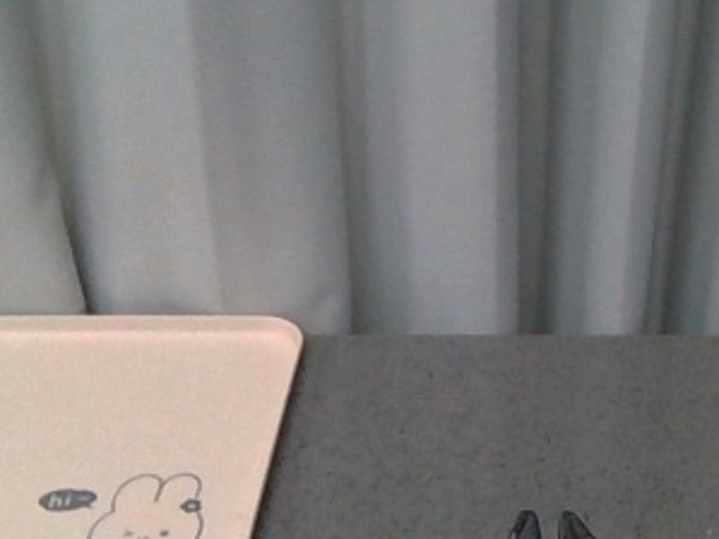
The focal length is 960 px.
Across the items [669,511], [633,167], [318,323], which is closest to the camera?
[669,511]

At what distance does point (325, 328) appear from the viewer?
0.710 meters

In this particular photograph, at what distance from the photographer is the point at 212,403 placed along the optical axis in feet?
2.071

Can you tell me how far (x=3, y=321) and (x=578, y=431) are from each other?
420 millimetres

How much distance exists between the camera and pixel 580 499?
52.5 centimetres

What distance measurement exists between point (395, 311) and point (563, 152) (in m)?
0.169

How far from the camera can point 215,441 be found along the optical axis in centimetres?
59.3

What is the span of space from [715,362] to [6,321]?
1.666 feet

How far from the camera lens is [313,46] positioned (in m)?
0.616

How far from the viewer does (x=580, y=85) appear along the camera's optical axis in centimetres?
63.0

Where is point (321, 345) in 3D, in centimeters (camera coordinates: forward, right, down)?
(69.6, -2.7, 5.5)

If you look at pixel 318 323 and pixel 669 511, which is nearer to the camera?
pixel 669 511

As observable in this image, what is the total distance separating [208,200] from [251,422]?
0.153m

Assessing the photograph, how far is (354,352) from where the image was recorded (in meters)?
0.684

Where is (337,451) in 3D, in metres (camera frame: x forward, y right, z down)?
(0.582, -0.012, 0.111)

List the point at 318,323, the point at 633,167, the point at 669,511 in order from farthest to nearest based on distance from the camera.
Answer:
the point at 318,323, the point at 633,167, the point at 669,511

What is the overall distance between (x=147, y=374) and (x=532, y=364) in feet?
0.869

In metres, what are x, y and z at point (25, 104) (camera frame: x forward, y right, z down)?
(0.645, -0.215, -0.106)

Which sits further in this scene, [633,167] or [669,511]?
[633,167]

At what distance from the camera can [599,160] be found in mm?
639

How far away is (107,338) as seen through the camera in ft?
2.330

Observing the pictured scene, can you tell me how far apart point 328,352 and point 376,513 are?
17.9 centimetres
